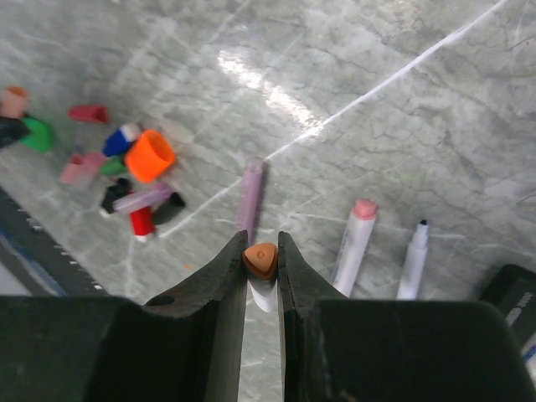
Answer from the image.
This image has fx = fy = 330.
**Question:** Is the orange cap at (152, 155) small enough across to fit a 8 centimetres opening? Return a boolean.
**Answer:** true

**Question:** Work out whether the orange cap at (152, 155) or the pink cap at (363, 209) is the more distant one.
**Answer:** the orange cap

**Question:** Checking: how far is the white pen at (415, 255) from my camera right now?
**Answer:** about 16.7 centimetres

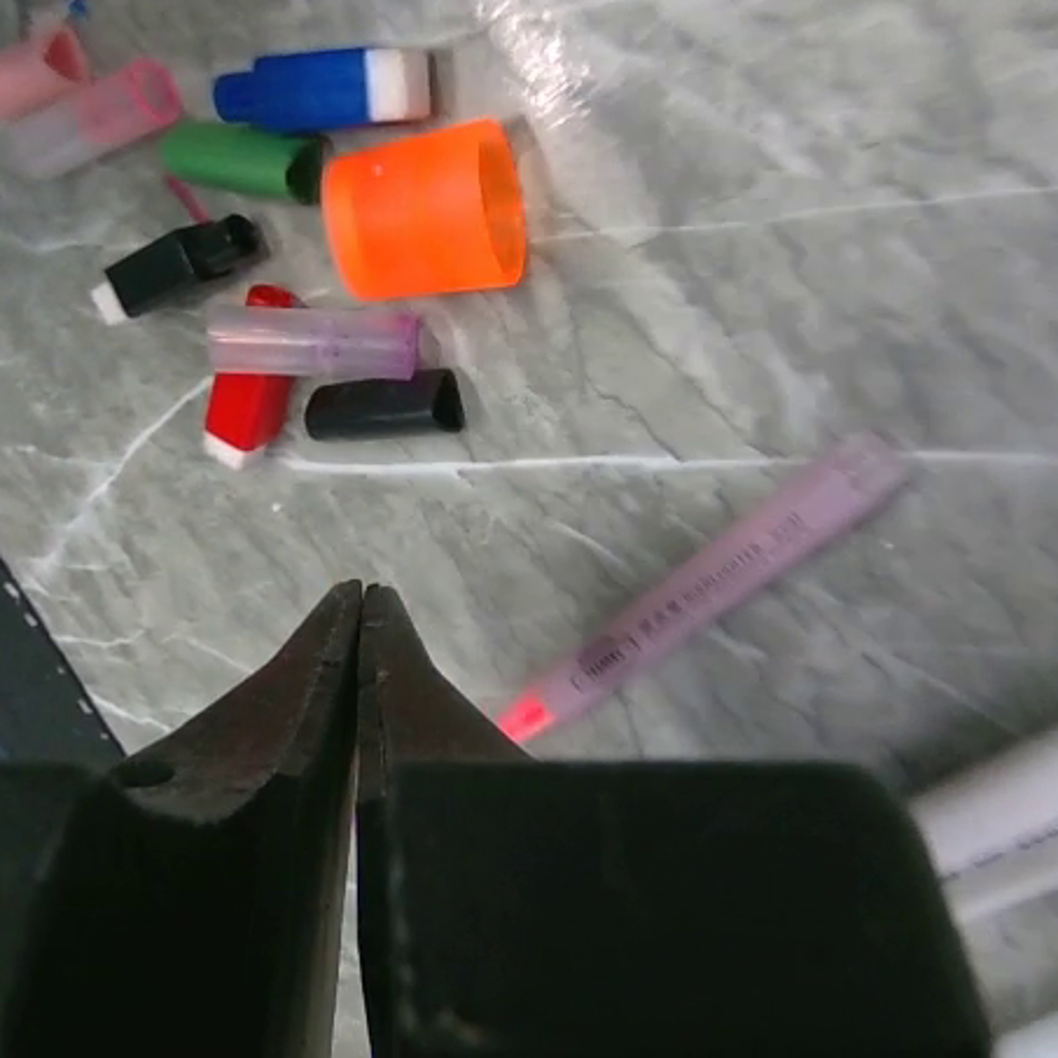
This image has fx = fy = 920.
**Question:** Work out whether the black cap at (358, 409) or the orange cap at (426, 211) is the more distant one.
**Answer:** the black cap

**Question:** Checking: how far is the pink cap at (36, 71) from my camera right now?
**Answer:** about 18.5 centimetres

